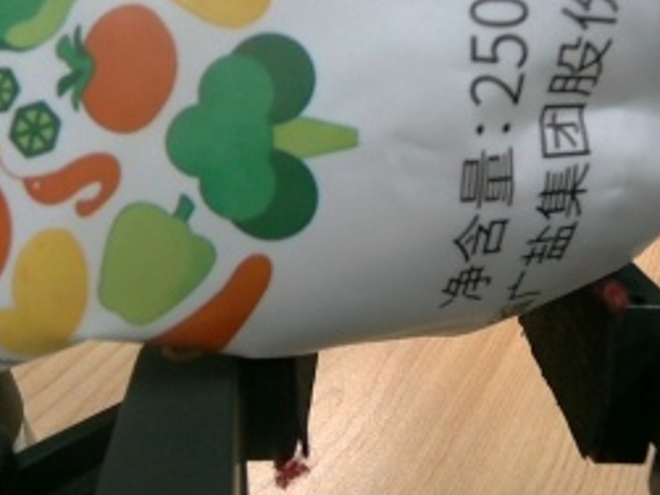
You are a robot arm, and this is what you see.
Query: what's the real distance point (571, 69) to point (27, 117)
Roughly is fine.
Result: 6 centimeters
Query: Please compute the straight-line distance between point (616, 419) and point (206, 372). Roughly is fine.
Result: 5 centimeters
Query: Need depth of point (180, 19) from the camera. Roughly is fine.
Result: 6 centimeters
